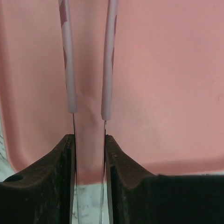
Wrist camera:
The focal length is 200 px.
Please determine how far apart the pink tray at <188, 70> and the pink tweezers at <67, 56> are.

Roughly 0.099 metres

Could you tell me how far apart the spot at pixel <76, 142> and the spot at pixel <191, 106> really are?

Roughly 0.105 metres

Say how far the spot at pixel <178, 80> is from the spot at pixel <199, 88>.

Roughly 0.021 metres

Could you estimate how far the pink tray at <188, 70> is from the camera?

Roughly 0.173 metres

